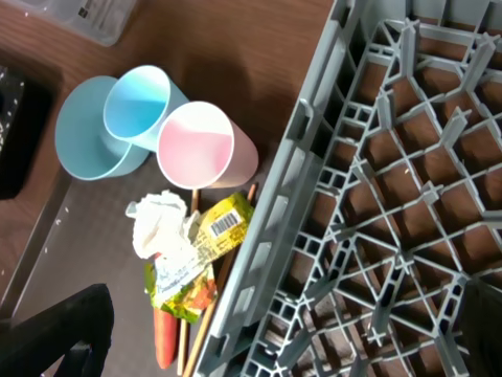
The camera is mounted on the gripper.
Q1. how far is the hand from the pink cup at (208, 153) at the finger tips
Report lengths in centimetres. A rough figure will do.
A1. Roughly 26 centimetres.

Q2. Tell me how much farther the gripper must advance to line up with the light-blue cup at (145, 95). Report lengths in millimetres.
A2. Roughly 278 millimetres.

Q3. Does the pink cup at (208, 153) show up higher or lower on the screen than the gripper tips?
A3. Higher.

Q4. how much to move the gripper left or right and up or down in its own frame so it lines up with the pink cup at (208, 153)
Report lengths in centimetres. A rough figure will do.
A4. 8 centimetres to the left, 4 centimetres down.

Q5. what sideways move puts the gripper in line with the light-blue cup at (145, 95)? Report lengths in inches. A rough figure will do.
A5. 6 inches to the left.

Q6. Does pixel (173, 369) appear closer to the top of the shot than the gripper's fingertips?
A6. No.

